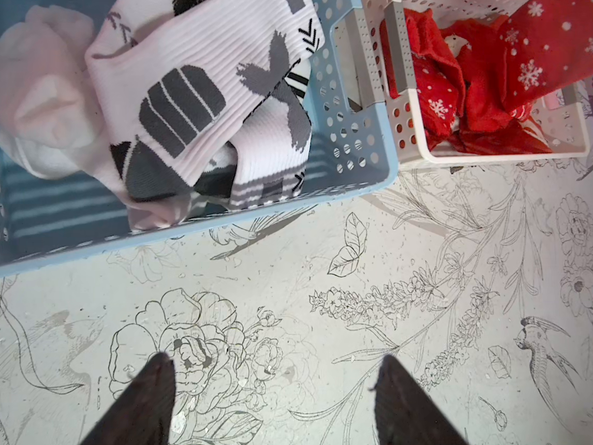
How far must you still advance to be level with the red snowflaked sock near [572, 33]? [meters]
0.26 meters

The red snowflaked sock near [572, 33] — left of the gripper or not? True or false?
false

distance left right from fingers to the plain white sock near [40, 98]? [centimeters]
left: 14 centimeters

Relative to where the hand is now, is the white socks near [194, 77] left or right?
left

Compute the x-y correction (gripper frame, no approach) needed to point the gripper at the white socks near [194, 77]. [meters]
left: 0.05 meters, up: 0.04 meters

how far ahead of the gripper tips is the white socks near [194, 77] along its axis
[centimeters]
17 centimeters

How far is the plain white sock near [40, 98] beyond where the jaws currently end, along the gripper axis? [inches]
6 inches

